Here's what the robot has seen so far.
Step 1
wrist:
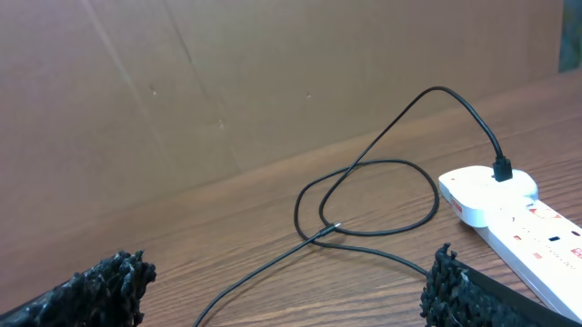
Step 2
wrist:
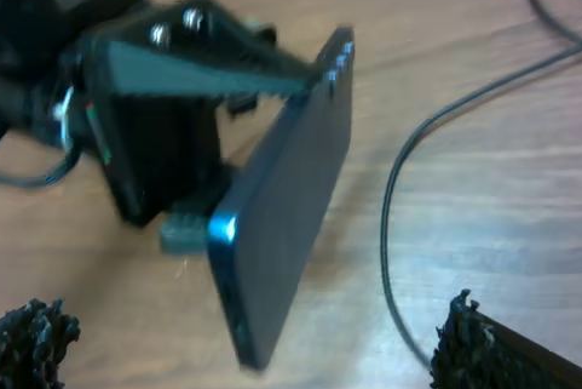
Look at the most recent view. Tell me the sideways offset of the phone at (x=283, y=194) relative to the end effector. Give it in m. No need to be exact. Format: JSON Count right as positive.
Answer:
{"right_m": 0.01}
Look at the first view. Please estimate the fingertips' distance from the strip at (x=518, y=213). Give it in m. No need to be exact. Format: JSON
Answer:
{"result_m": 0.28}
